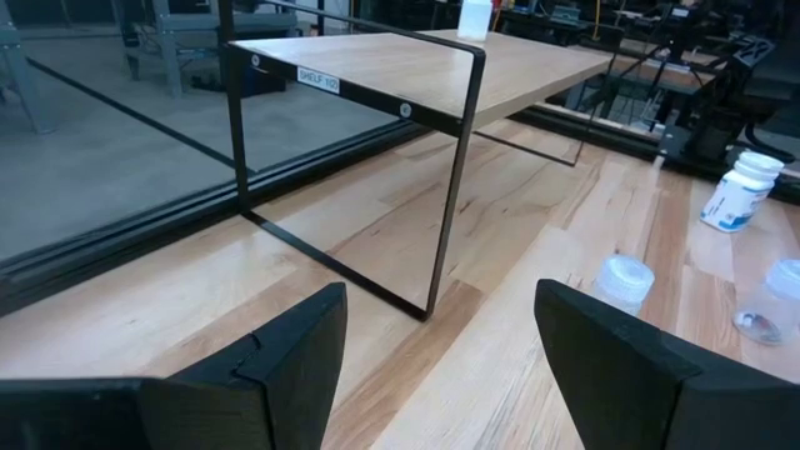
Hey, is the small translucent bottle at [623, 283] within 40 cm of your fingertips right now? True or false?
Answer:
True
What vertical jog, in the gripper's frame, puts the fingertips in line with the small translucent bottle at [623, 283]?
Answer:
Down: 6.8 cm
